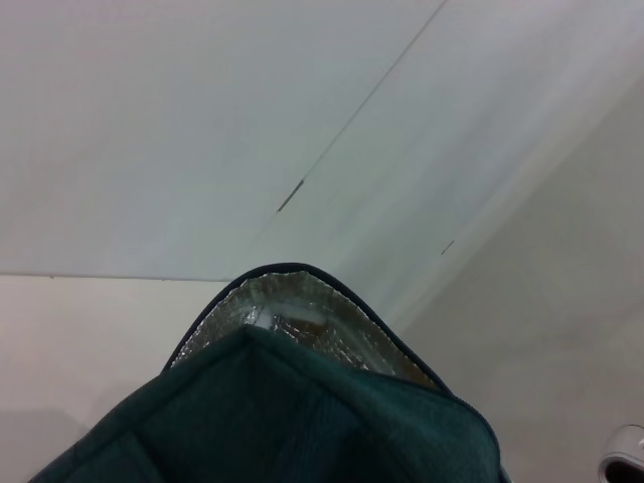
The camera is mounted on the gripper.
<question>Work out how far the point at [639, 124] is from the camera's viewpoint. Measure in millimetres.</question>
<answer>roughly 1509 mm</answer>
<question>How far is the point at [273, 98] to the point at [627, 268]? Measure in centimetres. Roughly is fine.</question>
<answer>roughly 128 cm</answer>
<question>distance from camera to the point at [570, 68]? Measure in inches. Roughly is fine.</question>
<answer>roughly 40 in</answer>
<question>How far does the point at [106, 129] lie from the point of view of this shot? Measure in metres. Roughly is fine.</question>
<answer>roughly 0.39 m</answer>
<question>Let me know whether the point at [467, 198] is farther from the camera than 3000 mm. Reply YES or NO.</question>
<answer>NO</answer>
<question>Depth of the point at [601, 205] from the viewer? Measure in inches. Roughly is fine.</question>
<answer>roughly 60 in</answer>
